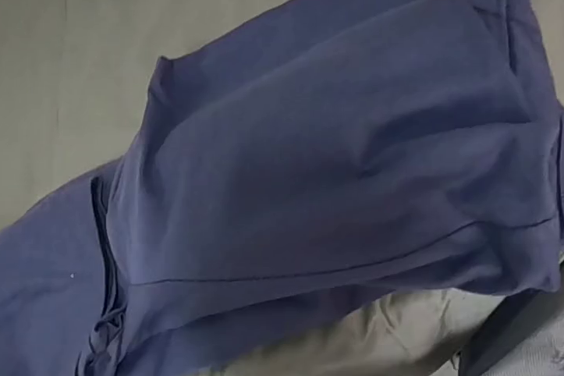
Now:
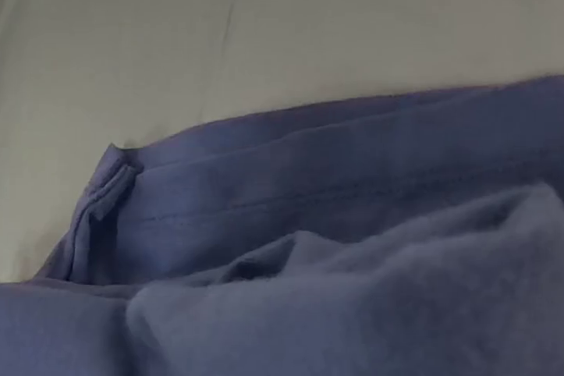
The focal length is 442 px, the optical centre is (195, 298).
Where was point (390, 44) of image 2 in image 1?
[111, 107]
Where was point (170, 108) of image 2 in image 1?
[41, 157]
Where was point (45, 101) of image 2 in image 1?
out of view
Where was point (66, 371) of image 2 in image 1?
[10, 260]
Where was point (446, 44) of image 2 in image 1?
[128, 100]
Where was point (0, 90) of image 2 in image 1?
out of view
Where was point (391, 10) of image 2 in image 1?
[111, 92]
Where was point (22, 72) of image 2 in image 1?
out of view
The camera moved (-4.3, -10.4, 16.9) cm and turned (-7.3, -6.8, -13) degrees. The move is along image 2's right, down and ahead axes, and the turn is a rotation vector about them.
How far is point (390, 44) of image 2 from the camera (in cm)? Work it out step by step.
In image 1: (111, 107)
Lens distortion: too large to triangulate
Estimated depth ≈ 9.9 cm
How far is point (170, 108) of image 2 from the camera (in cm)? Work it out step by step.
In image 1: (41, 157)
Lens distortion: too large to triangulate
Estimated depth ≈ 15.1 cm
